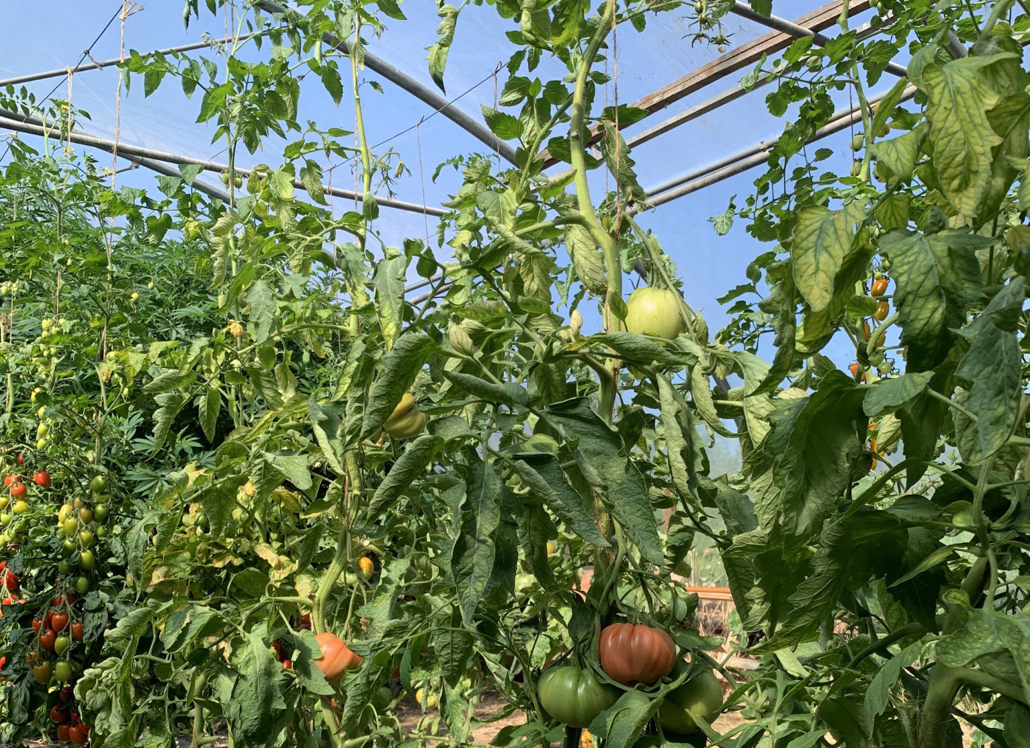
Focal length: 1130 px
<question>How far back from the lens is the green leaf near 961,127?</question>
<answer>Looks like 36.7 inches.</answer>
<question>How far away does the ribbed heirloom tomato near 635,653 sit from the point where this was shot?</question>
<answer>Approximately 49.1 inches.</answer>
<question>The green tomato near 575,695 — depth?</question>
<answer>The camera is 50.3 inches from the green tomato near 575,695.</answer>
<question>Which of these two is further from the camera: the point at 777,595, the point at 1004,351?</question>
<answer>That would be the point at 777,595.</answer>
